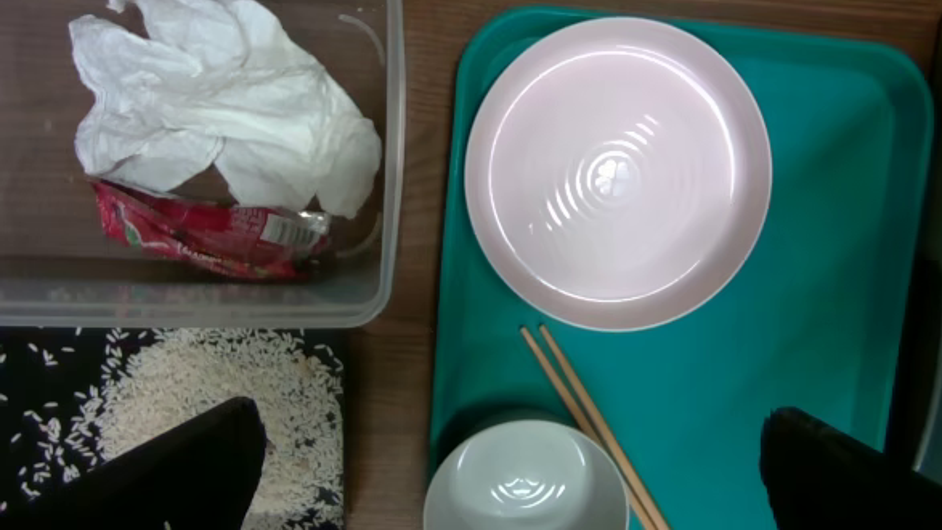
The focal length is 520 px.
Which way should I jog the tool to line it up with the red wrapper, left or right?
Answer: left
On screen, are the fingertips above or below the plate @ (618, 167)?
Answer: below
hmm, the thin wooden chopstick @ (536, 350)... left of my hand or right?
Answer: right
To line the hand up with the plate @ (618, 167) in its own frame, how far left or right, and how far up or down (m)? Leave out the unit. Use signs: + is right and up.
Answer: 0.065, -0.030
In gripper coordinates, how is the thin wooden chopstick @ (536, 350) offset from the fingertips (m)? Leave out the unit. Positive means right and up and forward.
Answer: 0.014, -0.138, 0.201
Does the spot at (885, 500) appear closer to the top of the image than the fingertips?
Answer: no
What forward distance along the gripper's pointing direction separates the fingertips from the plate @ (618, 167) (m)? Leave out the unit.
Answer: 0.244
